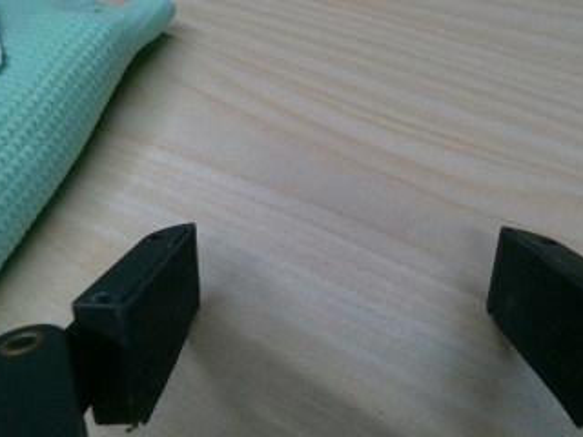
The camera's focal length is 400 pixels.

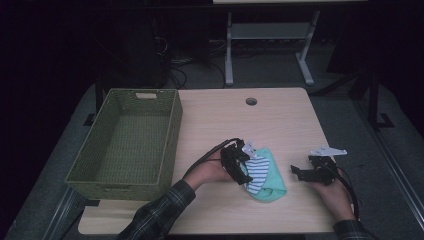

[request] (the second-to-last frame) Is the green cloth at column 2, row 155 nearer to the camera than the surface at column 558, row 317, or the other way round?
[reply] The surface at column 558, row 317
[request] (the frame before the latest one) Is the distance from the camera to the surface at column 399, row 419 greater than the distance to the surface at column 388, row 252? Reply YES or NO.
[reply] NO
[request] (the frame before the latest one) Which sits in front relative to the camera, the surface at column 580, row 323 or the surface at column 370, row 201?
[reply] The surface at column 580, row 323
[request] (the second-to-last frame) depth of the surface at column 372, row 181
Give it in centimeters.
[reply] Approximately 12.3 cm
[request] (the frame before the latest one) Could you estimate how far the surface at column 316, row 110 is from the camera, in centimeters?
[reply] Approximately 13.8 cm
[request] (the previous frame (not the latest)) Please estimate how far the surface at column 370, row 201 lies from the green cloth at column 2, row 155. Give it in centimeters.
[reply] Approximately 10.0 cm
